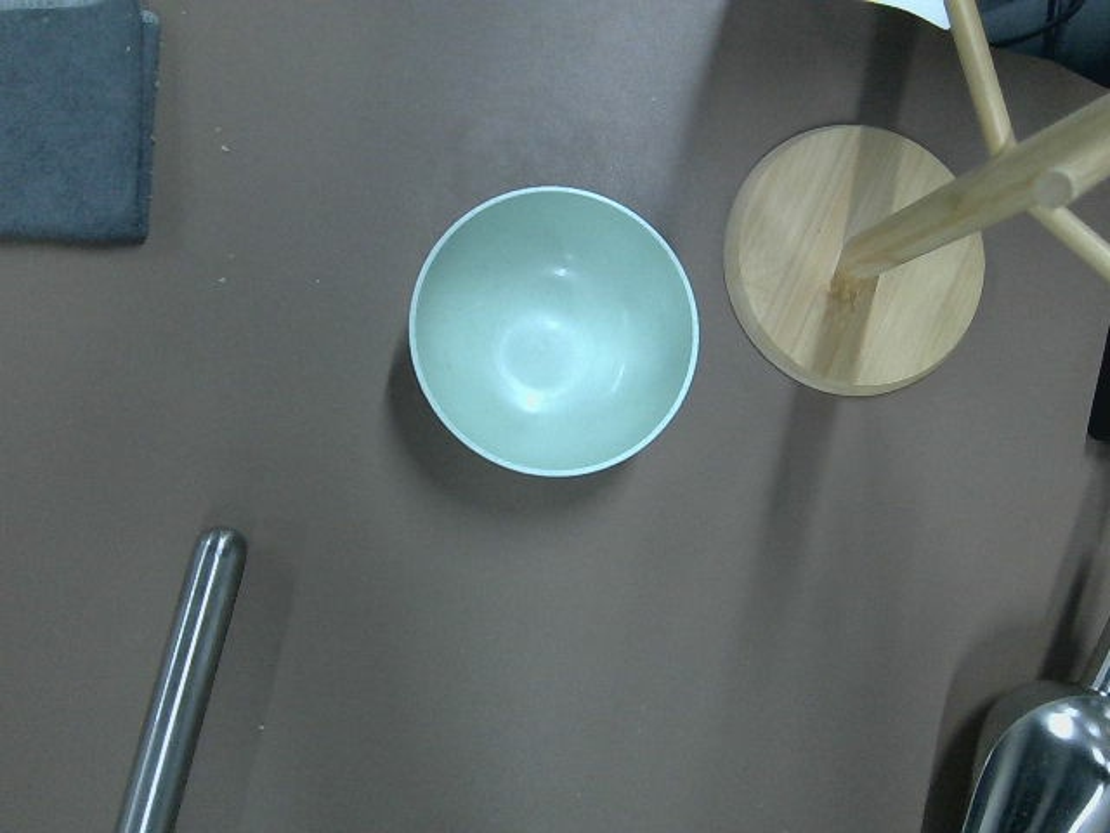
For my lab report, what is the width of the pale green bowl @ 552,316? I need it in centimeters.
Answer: 13.3 centimeters
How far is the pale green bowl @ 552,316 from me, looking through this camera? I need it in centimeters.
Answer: 41.3 centimeters
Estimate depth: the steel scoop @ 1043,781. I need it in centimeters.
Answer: 41.4 centimeters
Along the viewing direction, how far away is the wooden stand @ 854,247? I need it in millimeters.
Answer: 423 millimeters
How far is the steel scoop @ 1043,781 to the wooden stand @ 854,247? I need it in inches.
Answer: 11.6 inches
